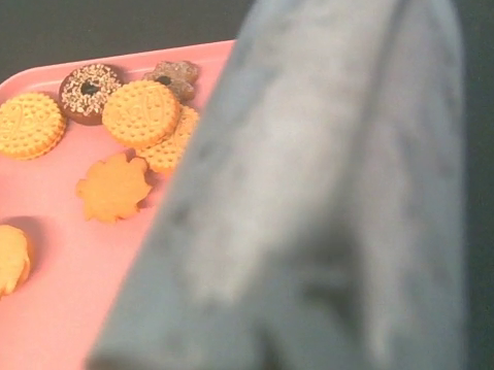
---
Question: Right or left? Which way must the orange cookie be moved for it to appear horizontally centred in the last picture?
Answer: right

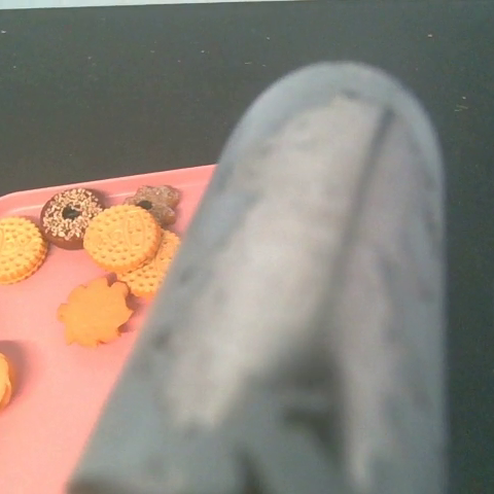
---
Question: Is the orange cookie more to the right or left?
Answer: left

